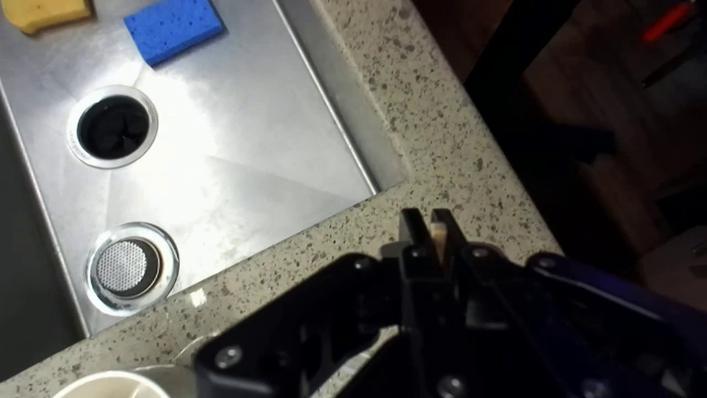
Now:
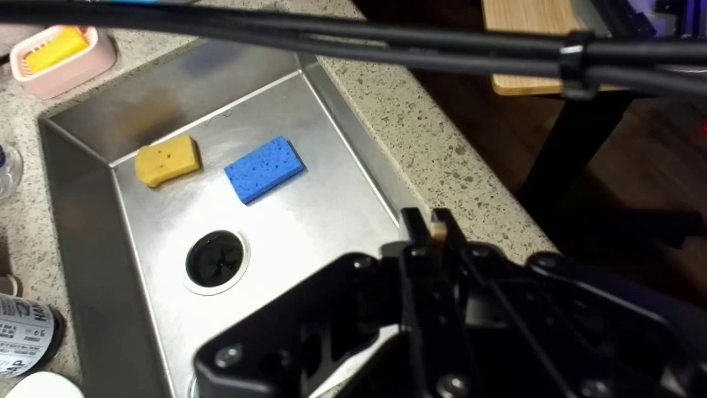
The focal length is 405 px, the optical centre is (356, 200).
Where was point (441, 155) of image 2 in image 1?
[382, 17]
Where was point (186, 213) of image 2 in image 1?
[75, 71]
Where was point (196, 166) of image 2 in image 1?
[87, 13]
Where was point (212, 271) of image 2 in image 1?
[112, 143]
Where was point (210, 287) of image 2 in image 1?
[108, 159]
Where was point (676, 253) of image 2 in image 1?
[586, 168]
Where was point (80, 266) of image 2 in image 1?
out of view
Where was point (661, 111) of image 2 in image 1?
[601, 29]
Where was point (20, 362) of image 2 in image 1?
out of view
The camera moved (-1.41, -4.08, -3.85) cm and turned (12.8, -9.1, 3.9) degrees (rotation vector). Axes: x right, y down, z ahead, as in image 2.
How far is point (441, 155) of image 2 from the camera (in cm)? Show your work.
Match in image 1: (382, 17)
Lens distortion: small
Corrected for the turn = (382, 17) rotated by (-12.8, 9.1, -3.9) degrees = (435, 112)
Parallax in y = 112 - 155 = -43 px
Pixels from centre = 112 - 200 = -88 px
Depth = (focal length · move down - pixels from centre · move ahead) / parallax = (405 · (-4.08) - (-88) · (-3.85)) / (-43) = (-1652.4 - 338.8) / (-43) = -1991.2 / (-43) = 46.3 cm
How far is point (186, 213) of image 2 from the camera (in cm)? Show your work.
Match in image 1: (75, 71)
Lens distortion: small
Corrected for the turn = (75, 71) rotated by (-12.8, 9.1, -3.9) degrees = (166, 187)
Parallax in y = 187 - 213 = -26 px
Pixels from centre = 187 - 200 = -13 px
Depth = (focal length · move down - pixels from centre · move ahead) / parallax = (405 · (-4.08) - (-13) · (-3.85)) / (-26) = (-1652.4 - 50.05) / (-26) = -1702.45 / (-26) = 65.5 cm
